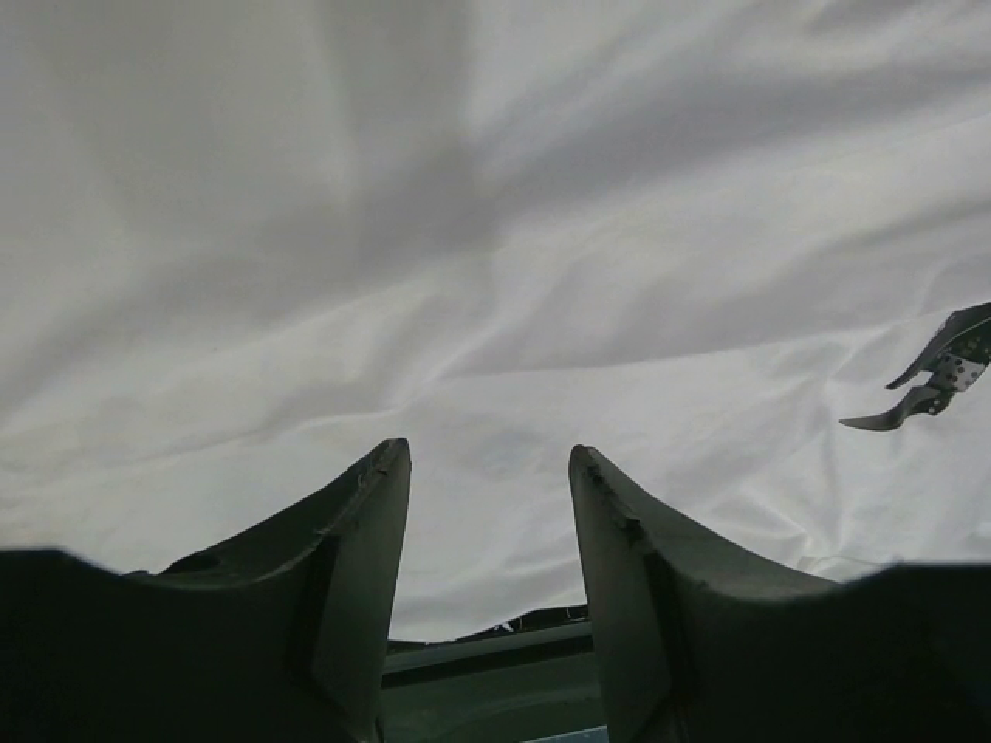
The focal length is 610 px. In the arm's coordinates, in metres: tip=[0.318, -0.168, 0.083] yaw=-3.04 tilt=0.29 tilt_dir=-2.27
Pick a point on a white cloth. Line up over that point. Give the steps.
White cloth: pixel (504, 232)
Going straight down, the gripper lands at: (452, 315)
Gap right in the picture ≈ 0.017 m
Gap up in the picture ≈ 0.028 m
Picture right, in the arm's axes = (cos(yaw), sin(yaw)) = (cos(-3.04), sin(-3.04)) = (-0.995, -0.101)
Picture up, in the arm's axes = (-sin(yaw), cos(yaw)) = (0.101, -0.995)
Move = gap right · picture right + gap up · picture up = 0.017 · (-0.995, -0.101) + 0.028 · (0.101, -0.995) = (-0.014, -0.030) m
Target = tip + move = (0.318, -0.168) + (-0.014, -0.030) = (0.304, -0.198) m
Distance to move = √((-0.014)² + (-0.030)²) = 0.033 m
Lined up to begin with (within 0.02 m)? 0.033 ≥ 0.02, so no
